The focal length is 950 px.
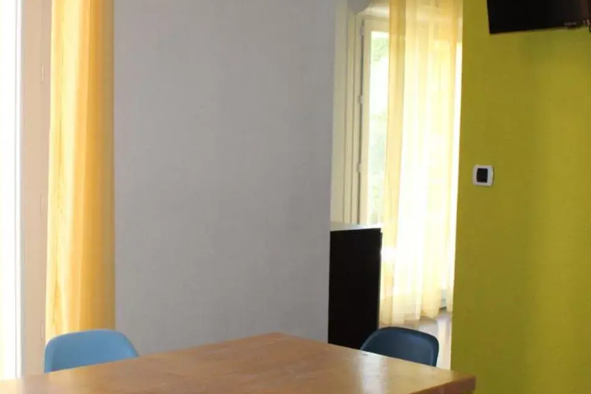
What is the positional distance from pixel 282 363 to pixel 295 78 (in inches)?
98.5

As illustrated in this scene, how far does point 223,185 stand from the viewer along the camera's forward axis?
4.74 metres

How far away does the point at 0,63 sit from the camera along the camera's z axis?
12.6ft

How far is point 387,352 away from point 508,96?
1.59m

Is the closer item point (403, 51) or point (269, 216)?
point (269, 216)

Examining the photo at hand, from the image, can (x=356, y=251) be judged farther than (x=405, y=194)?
No

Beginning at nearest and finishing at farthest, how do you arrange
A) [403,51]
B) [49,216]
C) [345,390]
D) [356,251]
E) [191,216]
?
[345,390], [49,216], [191,216], [356,251], [403,51]

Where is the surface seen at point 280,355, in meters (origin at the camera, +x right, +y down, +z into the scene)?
(-0.05, 0.50, 2.97)

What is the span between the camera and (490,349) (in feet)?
14.6

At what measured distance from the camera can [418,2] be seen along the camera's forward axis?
7223 mm

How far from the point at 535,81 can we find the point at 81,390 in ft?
8.52

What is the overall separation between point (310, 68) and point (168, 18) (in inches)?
40.0

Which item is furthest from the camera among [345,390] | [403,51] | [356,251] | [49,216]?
[403,51]

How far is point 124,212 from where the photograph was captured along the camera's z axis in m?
4.29

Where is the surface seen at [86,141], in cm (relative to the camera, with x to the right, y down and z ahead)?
(-85, -23, 381)

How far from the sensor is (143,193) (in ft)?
14.3

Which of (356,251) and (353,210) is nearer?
(356,251)

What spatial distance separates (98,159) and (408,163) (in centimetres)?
378

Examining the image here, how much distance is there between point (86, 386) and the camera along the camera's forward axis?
8.34ft

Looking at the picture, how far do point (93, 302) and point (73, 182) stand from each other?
19.7 inches

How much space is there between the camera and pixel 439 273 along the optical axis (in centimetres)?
761

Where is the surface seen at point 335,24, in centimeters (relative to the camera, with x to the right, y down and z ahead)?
(22, -96, 534)

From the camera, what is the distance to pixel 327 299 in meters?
5.35
